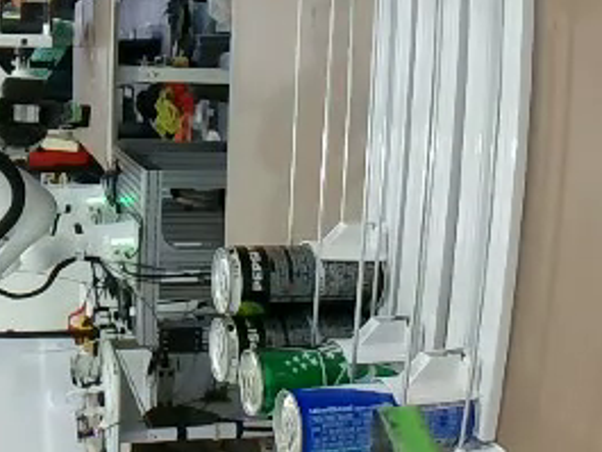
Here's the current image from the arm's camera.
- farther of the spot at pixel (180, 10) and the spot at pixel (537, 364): the spot at pixel (180, 10)
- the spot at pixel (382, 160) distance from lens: 697 millimeters
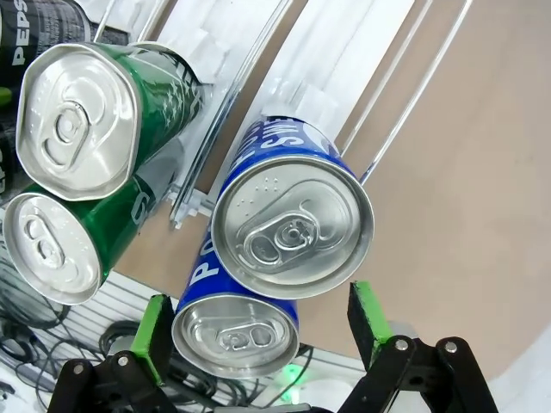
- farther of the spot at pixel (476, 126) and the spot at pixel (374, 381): the spot at pixel (476, 126)
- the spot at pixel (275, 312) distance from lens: 112 millimeters
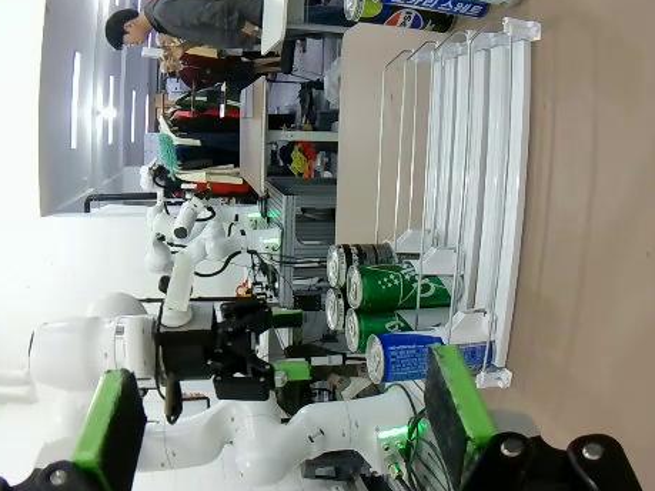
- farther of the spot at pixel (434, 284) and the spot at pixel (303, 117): the spot at pixel (303, 117)
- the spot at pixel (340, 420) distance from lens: 1070 millimeters
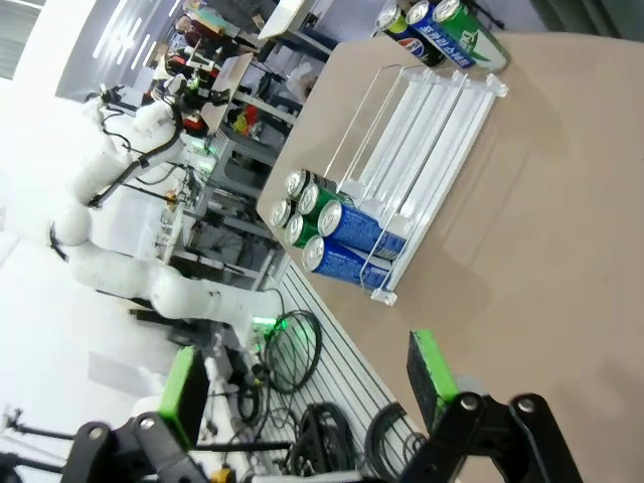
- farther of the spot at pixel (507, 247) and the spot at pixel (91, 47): the spot at pixel (91, 47)
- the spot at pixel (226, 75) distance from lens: 2521 millimeters
